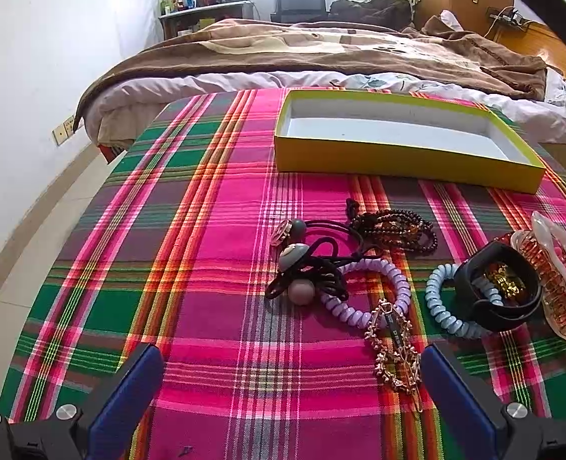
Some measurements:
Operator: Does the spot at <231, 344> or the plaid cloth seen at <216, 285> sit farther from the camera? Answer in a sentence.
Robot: Of the spot at <231, 344> and the plaid cloth seen at <216, 285>, the one sitting further away is the plaid cloth seen at <216, 285>.
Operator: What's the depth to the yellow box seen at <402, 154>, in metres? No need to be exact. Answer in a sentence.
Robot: The distance from the camera to the yellow box seen at <402, 154> is 0.25 m.
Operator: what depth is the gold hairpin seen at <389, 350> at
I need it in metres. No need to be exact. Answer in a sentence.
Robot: Along the camera's viewing axis, the gold hairpin seen at <389, 350> is 0.15 m out.
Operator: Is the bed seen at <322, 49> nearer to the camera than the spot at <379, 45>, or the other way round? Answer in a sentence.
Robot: Between the bed seen at <322, 49> and the spot at <379, 45>, the nearer to the camera turns out to be the bed seen at <322, 49>.
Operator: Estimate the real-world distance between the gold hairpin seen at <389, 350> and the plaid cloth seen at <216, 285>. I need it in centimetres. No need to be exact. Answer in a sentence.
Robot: The distance from the gold hairpin seen at <389, 350> to the plaid cloth seen at <216, 285> is 11 cm.
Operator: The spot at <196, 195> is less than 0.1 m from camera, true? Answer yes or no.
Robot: no
